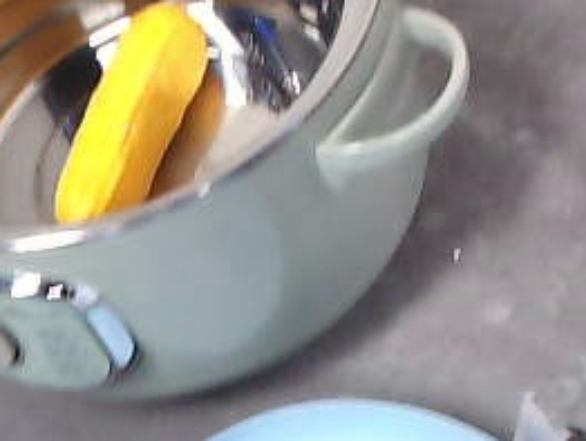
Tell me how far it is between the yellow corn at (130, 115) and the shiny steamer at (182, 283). I'd say 110 millimeters.
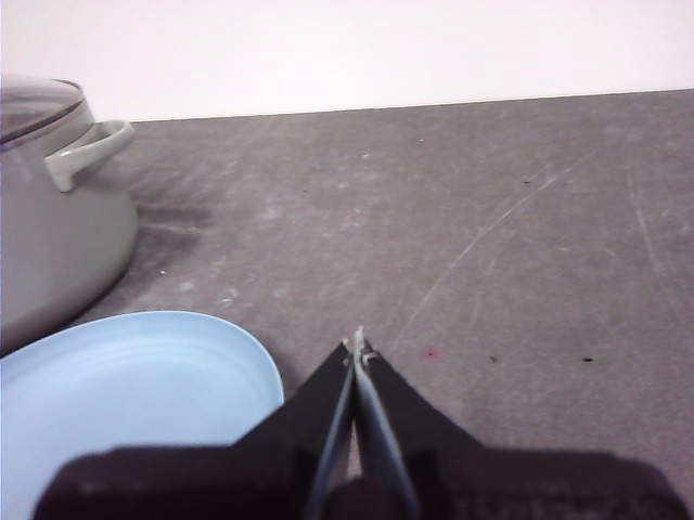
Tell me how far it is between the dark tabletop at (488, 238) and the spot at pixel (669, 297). I'd say 132 millimeters.
